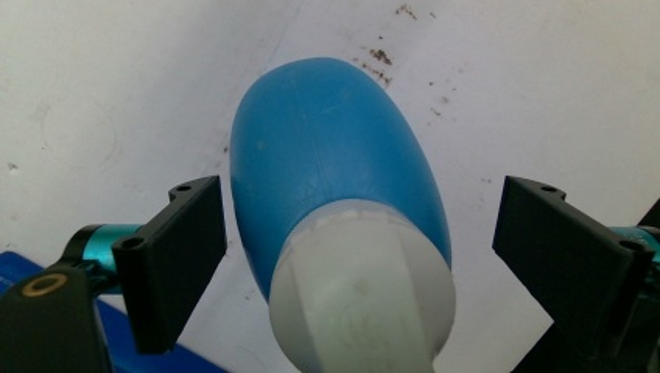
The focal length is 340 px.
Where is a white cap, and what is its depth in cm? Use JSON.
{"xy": [363, 292], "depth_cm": 5.0}
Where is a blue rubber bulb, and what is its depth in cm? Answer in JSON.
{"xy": [326, 149], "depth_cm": 7.2}
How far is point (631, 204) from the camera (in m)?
0.255
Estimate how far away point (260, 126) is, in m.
0.068
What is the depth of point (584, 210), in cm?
25.5
